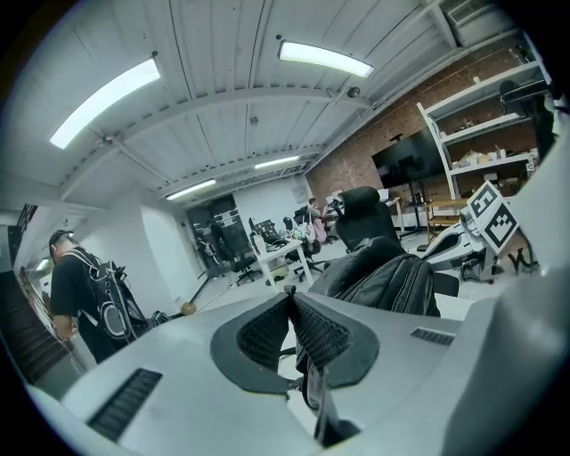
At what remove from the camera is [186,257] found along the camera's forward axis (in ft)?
10.30

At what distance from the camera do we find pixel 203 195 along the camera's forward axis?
373.9cm

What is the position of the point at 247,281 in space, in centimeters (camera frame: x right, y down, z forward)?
(-95.8, 127.9, 291.3)

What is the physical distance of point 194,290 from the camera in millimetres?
2832

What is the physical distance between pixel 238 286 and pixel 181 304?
4.233 ft

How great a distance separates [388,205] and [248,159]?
10.892 ft

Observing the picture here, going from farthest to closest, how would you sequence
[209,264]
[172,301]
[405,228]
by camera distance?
[209,264]
[405,228]
[172,301]

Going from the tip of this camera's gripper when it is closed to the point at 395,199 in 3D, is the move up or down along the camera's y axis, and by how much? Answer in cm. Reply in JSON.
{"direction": "up", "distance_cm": 57.6}

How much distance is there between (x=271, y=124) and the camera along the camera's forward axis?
217.8cm

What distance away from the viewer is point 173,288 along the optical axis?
6.837ft

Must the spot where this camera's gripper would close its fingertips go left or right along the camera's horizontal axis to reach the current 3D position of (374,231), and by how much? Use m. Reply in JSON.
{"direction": "right", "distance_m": 0.560}

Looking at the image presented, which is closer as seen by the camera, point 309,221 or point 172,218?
point 309,221

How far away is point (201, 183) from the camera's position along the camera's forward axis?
2549 mm

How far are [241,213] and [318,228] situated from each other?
281.5 centimetres

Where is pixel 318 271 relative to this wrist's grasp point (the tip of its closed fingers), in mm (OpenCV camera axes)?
(520, 742, 2196)

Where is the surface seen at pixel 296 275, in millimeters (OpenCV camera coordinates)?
(143, 949, 2513)

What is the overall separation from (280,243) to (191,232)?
3783 mm

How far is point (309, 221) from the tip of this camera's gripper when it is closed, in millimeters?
2132

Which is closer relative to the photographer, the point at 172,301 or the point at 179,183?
the point at 172,301

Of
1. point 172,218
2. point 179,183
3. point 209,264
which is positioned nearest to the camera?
point 179,183

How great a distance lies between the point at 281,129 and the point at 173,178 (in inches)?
105.26

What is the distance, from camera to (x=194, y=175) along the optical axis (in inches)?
109.23

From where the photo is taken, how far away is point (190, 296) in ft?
8.32

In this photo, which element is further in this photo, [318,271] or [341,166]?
[341,166]

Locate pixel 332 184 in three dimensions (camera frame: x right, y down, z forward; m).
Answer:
(1.432, -1.366, 4.185)

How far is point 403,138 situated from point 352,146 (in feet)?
4.38

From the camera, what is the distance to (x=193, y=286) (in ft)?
9.51
